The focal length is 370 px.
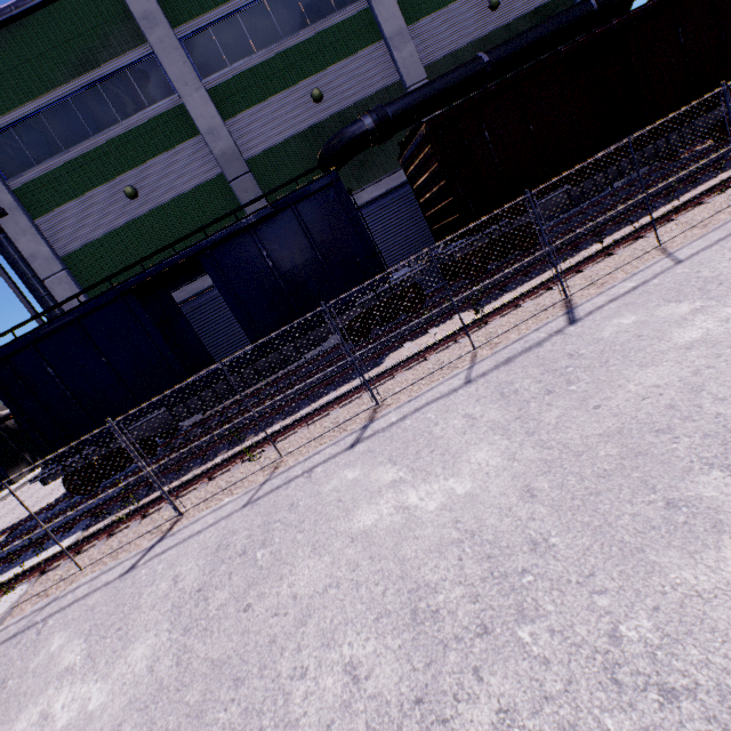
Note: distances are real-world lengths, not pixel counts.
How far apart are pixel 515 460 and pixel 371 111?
13.8 m

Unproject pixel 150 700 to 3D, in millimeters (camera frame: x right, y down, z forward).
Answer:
(-2172, 3382, 3688)

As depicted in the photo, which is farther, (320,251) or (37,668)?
(320,251)

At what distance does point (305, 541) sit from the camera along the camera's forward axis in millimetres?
4555

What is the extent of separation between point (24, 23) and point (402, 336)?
17.0 metres

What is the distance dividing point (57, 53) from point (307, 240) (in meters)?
12.0

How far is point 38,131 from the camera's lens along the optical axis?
523 inches

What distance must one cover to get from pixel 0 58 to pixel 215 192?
7.89 metres

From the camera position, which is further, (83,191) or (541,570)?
(83,191)

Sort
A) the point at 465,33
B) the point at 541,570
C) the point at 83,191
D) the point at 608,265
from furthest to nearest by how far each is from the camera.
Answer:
the point at 465,33, the point at 83,191, the point at 608,265, the point at 541,570

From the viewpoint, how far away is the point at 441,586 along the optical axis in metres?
3.24

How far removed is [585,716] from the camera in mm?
2061

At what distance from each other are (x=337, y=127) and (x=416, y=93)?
3259 mm

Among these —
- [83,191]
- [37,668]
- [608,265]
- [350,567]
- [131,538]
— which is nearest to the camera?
[350,567]

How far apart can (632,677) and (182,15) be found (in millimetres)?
19927

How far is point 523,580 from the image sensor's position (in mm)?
2928

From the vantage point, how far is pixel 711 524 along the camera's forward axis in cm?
262

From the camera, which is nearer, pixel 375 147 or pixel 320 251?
pixel 320 251

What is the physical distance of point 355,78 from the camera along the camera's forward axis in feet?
47.3

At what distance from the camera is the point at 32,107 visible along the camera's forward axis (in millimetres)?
13023

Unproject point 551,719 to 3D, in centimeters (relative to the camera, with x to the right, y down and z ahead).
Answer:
(108, 205, 212)

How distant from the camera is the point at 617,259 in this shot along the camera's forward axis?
741 centimetres

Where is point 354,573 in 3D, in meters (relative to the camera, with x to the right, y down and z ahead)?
(-0.11, 2.20, 3.86)
